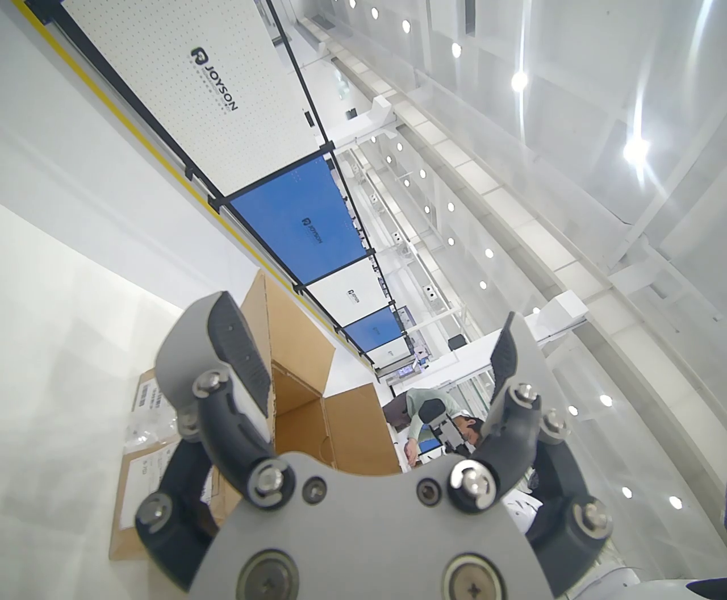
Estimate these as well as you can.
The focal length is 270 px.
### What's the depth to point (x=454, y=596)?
about 0.042 m

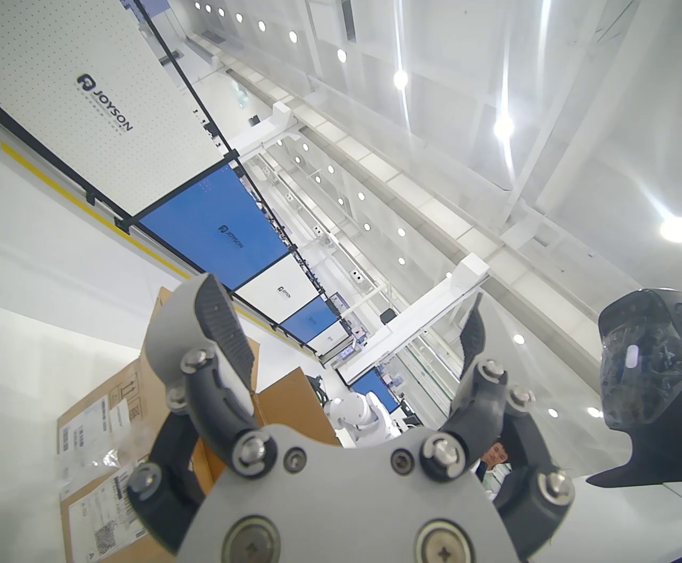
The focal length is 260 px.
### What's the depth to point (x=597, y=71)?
about 2.659 m

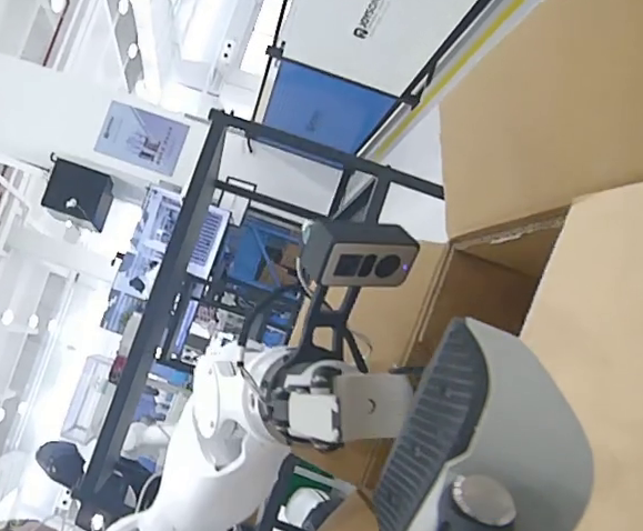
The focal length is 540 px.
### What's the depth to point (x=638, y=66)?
about 0.285 m

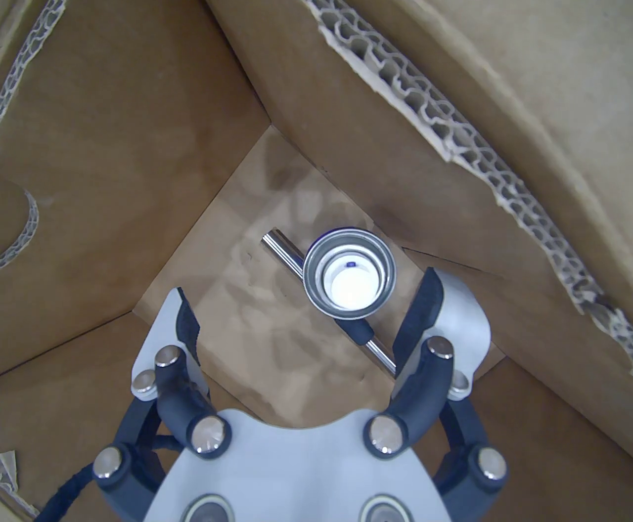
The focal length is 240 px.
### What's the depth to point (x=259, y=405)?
about 0.239 m

